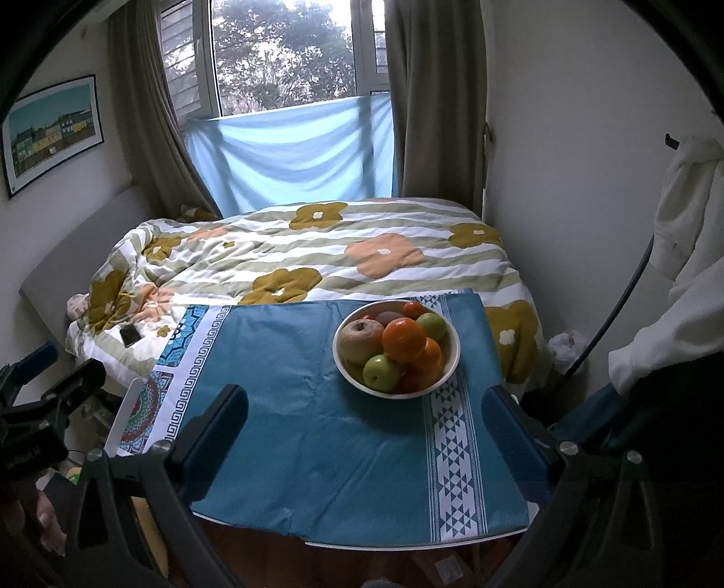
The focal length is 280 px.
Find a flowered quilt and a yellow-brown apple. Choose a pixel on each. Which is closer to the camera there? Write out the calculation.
Flowered quilt: at (317, 252), depth ~ 104.6 cm
Yellow-brown apple: at (359, 339), depth ~ 39.7 cm
Comparison: 39.7 < 104.6
Closer: yellow-brown apple
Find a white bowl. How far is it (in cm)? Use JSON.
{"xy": [449, 369], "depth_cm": 39.3}
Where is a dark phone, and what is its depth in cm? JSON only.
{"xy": [130, 335], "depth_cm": 78.0}
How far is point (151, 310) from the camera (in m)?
0.886
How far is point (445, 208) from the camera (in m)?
1.292
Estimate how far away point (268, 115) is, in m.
1.282
